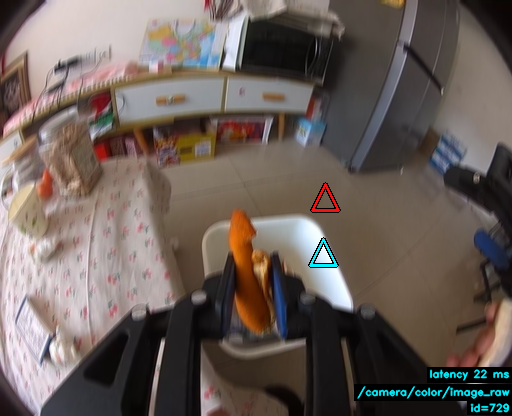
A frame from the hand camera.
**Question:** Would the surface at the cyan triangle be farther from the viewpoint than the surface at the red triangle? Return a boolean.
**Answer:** false

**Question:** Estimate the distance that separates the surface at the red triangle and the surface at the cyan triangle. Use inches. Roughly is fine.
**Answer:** 22

